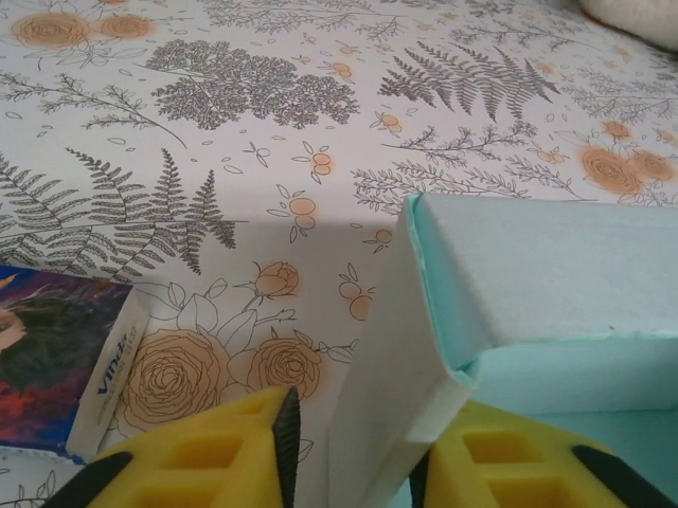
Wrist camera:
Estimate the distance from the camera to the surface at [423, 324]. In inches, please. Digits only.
2.7
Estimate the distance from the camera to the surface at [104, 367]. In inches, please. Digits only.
4.9
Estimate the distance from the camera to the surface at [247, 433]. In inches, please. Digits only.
2.8
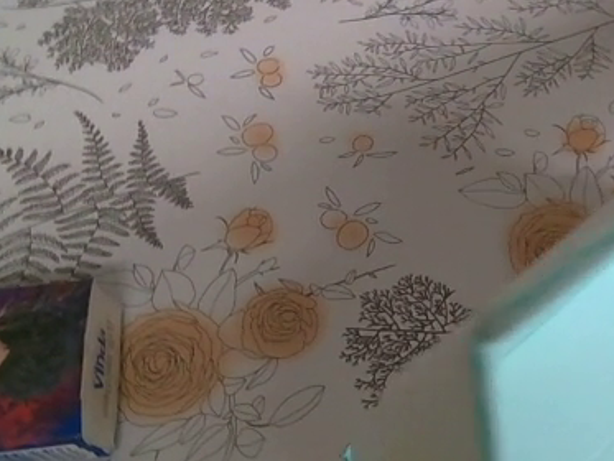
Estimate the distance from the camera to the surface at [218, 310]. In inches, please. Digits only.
9.1
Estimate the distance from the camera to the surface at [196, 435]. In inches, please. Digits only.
8.3
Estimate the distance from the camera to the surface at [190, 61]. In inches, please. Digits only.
11.5
